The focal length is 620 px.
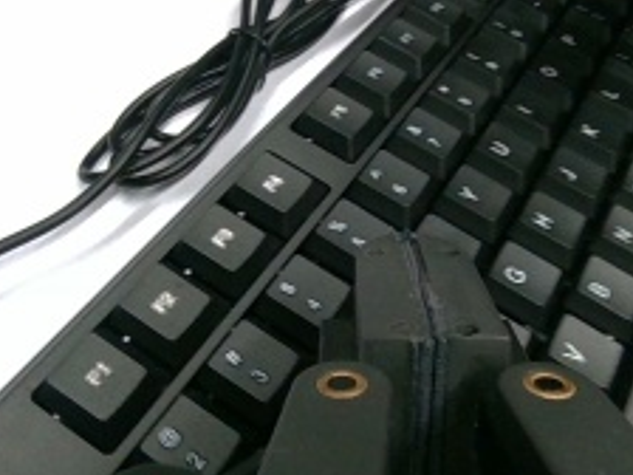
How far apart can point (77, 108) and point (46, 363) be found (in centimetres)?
8.9

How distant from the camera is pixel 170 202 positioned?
0.548ft

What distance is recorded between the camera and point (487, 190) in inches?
5.96

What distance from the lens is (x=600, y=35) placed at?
192mm

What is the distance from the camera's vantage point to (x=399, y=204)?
0.479 ft

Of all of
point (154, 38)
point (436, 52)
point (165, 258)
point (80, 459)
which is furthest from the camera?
point (154, 38)

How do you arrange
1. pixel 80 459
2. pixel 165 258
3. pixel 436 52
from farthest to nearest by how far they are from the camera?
pixel 436 52
pixel 165 258
pixel 80 459

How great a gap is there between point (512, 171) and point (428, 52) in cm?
4.6

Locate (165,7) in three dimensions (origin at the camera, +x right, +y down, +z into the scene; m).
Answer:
(-0.051, -0.078, 0.212)

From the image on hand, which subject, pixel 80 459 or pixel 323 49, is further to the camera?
pixel 323 49

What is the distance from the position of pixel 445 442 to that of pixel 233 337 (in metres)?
0.061

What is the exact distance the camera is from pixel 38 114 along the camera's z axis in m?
0.180

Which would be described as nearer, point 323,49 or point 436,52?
point 436,52

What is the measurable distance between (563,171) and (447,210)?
0.036 meters

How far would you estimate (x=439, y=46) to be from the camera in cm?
18.1

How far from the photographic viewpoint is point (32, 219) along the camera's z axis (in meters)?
0.161

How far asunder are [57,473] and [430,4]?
161 mm

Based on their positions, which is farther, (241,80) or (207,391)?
(241,80)

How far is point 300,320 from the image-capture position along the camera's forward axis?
0.420 ft

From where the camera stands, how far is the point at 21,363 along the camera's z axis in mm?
141

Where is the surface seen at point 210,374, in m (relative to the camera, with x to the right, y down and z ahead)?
(-0.020, 0.027, 0.121)

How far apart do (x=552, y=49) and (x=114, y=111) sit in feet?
0.437

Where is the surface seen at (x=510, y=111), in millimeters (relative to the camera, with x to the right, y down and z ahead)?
(54, -35, 168)
